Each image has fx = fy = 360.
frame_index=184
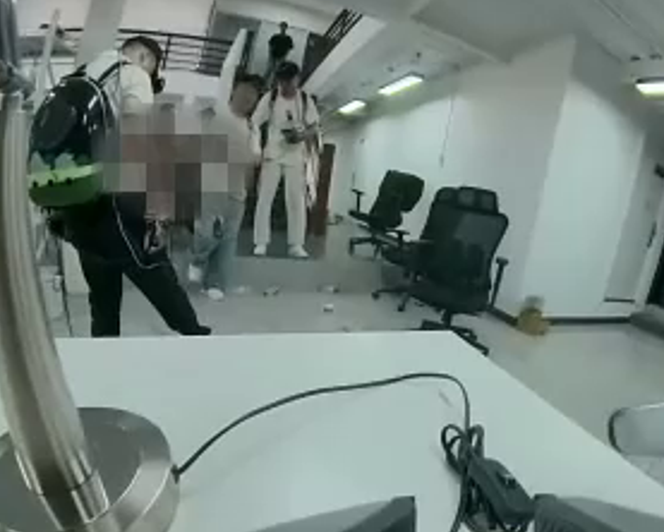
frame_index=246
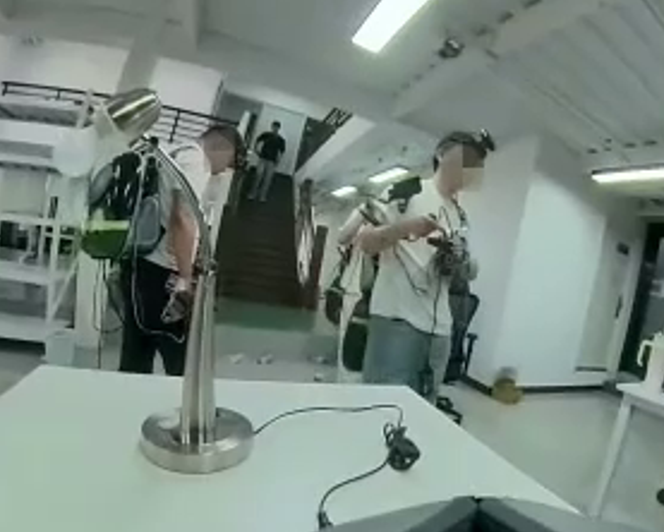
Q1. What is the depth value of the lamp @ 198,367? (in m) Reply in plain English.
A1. 0.47 m or so.

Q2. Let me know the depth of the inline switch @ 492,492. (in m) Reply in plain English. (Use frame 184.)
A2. About 0.19 m from the camera.

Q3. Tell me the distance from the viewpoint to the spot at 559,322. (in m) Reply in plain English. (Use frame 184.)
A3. Depth: 3.18 m.

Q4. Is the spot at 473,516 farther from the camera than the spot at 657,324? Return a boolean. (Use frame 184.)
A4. False

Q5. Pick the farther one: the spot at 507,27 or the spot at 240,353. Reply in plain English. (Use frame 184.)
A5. I'd go with the spot at 507,27.

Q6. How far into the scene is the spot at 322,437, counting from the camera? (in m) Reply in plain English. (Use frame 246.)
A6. Close to 0.56 m.

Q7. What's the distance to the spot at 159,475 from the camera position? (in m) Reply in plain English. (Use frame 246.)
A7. About 0.41 m.

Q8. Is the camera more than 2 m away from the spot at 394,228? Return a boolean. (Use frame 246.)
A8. False

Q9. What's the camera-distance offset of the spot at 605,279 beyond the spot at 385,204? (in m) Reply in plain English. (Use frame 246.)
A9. The spot at 605,279 is farther by 2.14 m.

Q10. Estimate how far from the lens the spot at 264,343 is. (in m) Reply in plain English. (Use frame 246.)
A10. 3.94 m or so.

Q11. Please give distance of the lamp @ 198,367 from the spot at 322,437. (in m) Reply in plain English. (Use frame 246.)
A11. 0.23 m

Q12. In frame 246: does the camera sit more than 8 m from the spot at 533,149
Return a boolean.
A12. False

